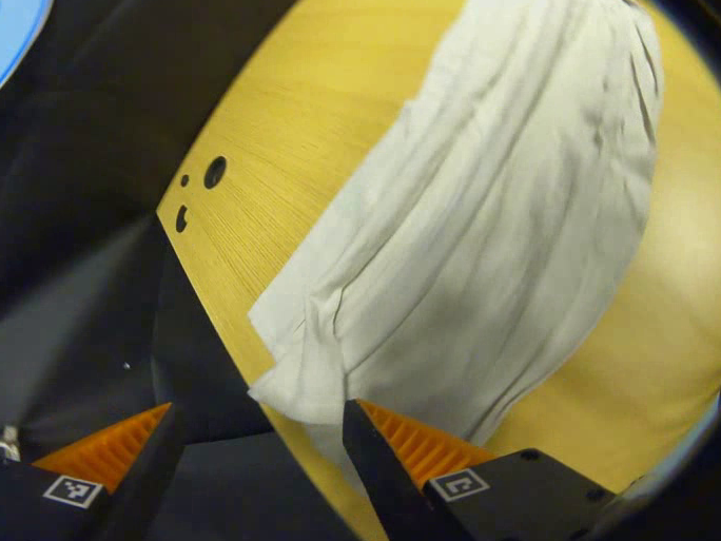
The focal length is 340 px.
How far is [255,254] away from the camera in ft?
1.15

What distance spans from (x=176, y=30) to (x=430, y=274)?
1.596 ft

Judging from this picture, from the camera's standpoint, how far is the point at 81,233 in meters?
0.39

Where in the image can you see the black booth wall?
(6, 220)

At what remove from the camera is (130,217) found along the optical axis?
46.2 centimetres

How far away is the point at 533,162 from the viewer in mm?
205

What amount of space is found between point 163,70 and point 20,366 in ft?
1.87

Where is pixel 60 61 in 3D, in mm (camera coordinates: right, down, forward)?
(-326, -291, 202)

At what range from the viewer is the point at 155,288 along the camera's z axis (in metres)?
0.50

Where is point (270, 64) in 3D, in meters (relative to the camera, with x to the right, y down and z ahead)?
(-0.116, -0.368, 0.427)

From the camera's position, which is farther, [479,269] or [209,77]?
[209,77]

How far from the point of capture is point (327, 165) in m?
0.32

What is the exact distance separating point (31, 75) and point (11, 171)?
5.82 inches

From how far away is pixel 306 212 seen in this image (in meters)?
0.32

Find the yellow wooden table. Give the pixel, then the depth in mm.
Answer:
(312,94), 360 mm

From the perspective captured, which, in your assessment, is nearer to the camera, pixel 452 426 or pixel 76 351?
pixel 452 426

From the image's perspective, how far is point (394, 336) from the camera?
0.23 meters

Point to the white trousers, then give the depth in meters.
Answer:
[481, 220], 0.219 meters

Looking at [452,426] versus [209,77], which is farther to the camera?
[209,77]

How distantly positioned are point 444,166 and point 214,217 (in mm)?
309
